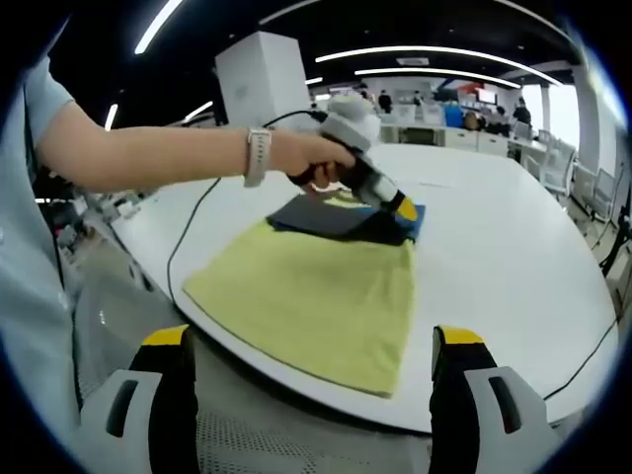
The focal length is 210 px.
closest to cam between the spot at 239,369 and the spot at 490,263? spot at 239,369
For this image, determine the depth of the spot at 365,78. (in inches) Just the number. 211.5
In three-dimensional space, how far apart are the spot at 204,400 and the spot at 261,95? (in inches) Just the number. 128.8
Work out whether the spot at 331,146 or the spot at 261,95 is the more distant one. spot at 261,95
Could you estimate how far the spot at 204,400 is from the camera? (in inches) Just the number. 6.5
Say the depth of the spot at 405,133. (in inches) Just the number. 109.2
